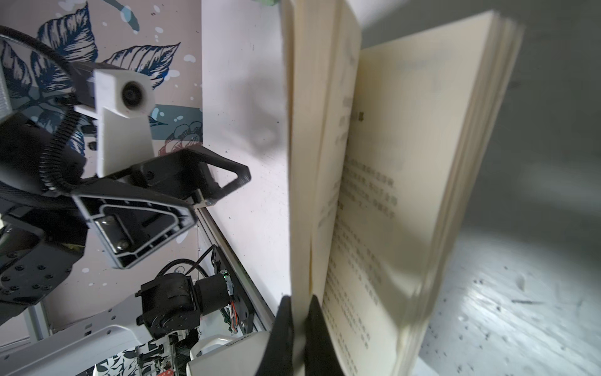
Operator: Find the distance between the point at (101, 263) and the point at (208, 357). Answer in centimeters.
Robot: About 52.2 centimetres
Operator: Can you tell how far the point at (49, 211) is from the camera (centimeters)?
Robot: About 19.9 centimetres
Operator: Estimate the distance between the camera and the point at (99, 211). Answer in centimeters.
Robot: About 15.0 centimetres
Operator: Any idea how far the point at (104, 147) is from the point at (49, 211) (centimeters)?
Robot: About 9.9 centimetres
